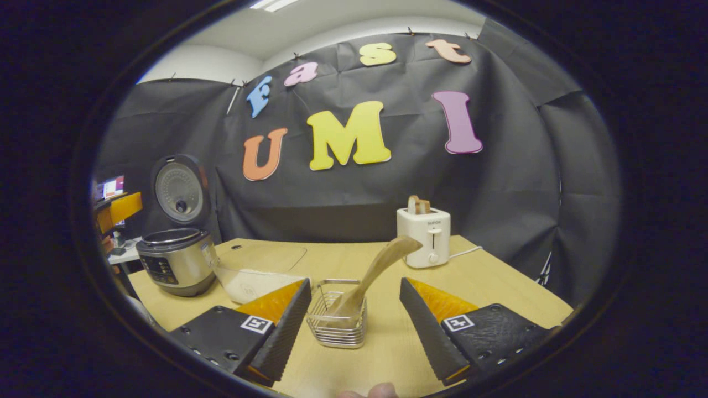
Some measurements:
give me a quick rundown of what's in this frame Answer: A fisheye view of a two-jaw gripper over a wooden table with a wire basket holding a wooden utensil, a toaster with bread in it and an open-lidded cooker, in front of a black backdrop with colorful letters.
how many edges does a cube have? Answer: A cube has 12 edges.
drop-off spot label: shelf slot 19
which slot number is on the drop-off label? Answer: The label says slot 19.
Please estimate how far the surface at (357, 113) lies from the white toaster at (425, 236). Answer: about 0.609 m
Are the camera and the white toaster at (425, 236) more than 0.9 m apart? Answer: no
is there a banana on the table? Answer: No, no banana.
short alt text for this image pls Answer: Gripper facing a tabletop kitchen setup
